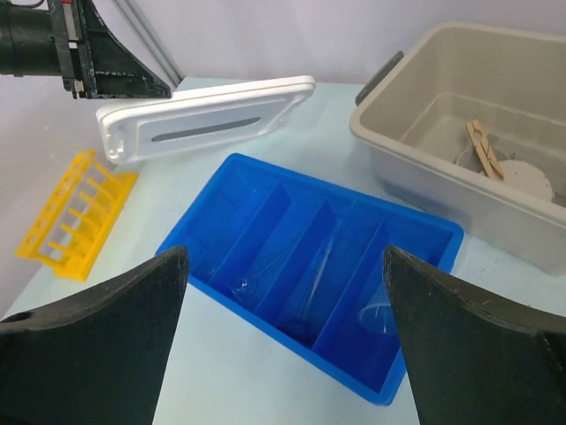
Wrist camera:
**Question:** How long would a straight line from the blue divided tray at column 268, row 230 to the yellow test tube rack at column 87, row 236 be (centimeters)?
**Answer:** approximately 36.8 centimeters

**Question:** Figure out the length of the yellow test tube rack at column 87, row 236. (Unit: centimeters)
**Answer:** approximately 20.5 centimeters

**Question:** please estimate depth for the blue divided tray at column 268, row 230
(Unit: centimeters)
**Answer:** approximately 51.8 centimeters

